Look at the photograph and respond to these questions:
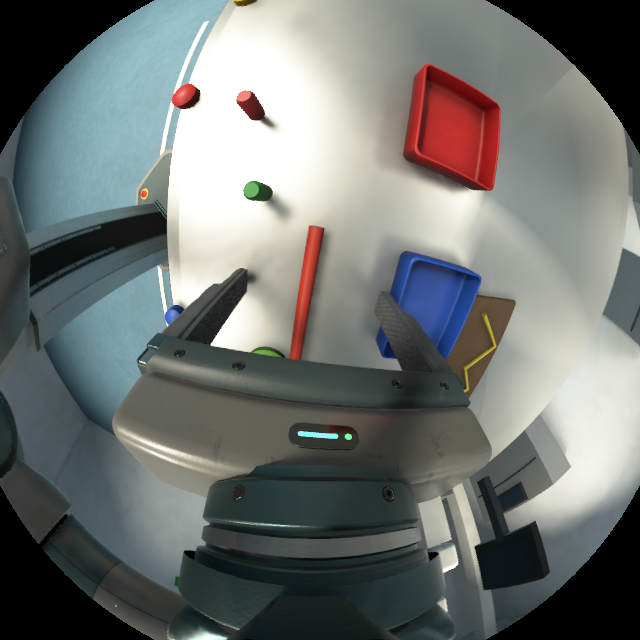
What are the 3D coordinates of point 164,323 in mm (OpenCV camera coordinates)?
(-1049, 24, 1205)

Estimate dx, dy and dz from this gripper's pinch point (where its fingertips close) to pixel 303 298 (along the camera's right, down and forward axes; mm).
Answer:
(-9, 8, -3)

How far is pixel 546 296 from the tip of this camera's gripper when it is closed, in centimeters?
37.8

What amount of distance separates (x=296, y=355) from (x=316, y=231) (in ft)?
0.43

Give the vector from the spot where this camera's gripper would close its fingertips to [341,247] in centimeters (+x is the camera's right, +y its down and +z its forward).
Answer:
(2.6, -3.9, -1.3)

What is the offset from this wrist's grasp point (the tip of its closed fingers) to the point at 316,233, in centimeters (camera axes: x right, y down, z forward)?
(0.3, -4.5, -3.3)

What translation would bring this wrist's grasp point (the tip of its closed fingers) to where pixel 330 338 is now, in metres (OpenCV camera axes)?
(0.018, 0.049, 0.037)

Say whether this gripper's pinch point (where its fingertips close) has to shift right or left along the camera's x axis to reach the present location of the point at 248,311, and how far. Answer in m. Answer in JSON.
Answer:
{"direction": "left", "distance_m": 0.071}

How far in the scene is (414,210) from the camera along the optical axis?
6.84 inches

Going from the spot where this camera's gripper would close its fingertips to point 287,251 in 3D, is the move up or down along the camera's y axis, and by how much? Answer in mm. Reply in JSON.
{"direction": "up", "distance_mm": 35}

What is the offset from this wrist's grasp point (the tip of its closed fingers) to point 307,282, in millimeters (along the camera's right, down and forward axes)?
(-5, -6, -11)

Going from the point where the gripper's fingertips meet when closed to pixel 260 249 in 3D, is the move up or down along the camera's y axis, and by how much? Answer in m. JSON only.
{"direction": "up", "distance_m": 0.038}

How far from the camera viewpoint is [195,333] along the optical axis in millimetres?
101

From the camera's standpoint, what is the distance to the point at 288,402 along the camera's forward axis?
6.2cm

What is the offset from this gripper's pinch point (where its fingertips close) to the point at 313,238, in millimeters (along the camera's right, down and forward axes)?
(1, -41, -30)

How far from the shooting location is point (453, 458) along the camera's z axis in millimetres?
48

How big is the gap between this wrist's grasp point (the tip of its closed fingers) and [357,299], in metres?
0.05

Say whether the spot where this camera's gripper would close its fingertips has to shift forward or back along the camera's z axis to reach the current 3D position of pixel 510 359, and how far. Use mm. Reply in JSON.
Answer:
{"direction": "forward", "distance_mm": 69}
